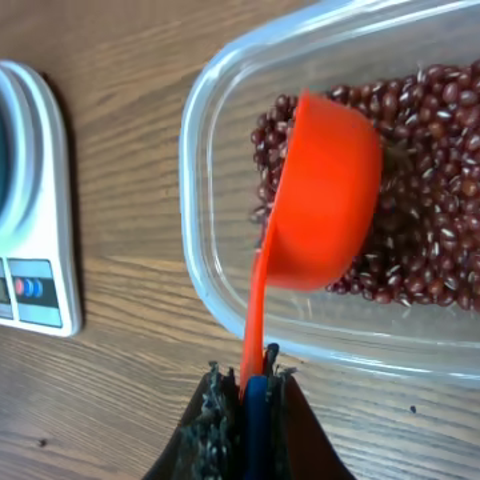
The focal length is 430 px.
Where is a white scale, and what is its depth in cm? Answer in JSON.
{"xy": [19, 258], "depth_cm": 34.9}
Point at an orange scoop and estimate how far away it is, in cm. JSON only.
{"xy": [324, 207], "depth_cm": 13.5}
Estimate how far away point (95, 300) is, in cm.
33.2
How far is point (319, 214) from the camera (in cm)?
13.5
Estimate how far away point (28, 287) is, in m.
0.349
